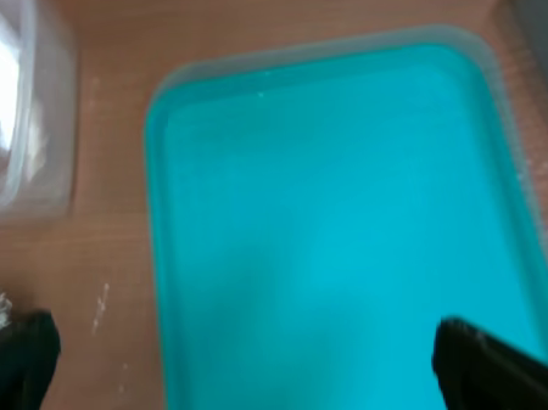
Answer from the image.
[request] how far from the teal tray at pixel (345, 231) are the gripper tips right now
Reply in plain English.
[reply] Straight-line range from the fingertips to the teal tray at pixel (345, 231): 24.8 cm.
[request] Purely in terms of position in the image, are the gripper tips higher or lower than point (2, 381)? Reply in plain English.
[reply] The gripper tips are higher in the image.
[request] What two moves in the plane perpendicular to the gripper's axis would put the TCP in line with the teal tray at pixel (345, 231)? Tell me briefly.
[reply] Go 8.1 cm to the right and 10.2 cm down.
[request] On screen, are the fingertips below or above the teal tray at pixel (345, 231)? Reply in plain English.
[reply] In the image, the fingertips are below the teal tray at pixel (345, 231).
